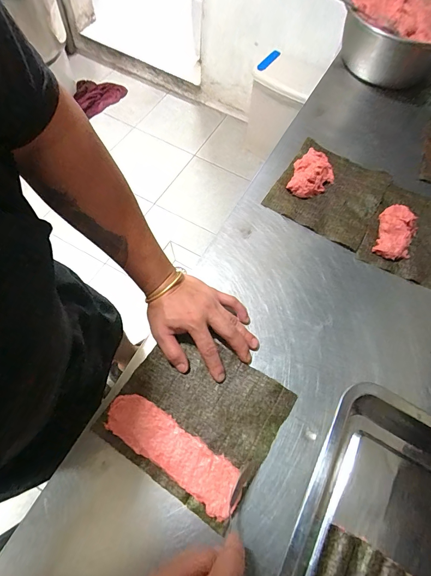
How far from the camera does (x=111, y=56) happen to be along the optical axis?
1923mm

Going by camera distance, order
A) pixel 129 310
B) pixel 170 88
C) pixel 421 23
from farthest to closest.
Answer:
pixel 170 88, pixel 129 310, pixel 421 23

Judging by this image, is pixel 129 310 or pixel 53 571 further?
pixel 129 310

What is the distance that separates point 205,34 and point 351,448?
6.510 ft

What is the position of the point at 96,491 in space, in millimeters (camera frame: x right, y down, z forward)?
(-141, 242, 378)

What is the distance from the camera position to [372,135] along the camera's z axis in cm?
72.5

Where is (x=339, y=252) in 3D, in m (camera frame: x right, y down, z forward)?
(0.213, -0.061, 0.550)

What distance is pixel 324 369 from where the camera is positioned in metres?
0.458

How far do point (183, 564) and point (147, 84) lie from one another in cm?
221.2

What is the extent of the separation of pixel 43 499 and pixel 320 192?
62.4cm

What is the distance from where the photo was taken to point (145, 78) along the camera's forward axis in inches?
74.86

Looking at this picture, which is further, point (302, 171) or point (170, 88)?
point (170, 88)

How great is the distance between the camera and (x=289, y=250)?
1.789 ft

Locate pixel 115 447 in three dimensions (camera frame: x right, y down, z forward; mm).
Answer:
(-125, 200, 399)

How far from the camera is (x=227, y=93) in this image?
5.796 feet

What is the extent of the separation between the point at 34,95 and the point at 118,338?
2.056 ft

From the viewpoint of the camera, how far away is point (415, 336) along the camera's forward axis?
0.491m

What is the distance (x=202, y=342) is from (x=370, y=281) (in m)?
0.309

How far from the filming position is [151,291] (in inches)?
17.18

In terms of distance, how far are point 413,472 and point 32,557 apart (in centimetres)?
46.1

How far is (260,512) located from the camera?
381 millimetres

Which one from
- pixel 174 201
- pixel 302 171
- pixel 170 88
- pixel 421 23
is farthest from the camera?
pixel 170 88

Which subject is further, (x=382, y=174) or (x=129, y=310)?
(x=129, y=310)
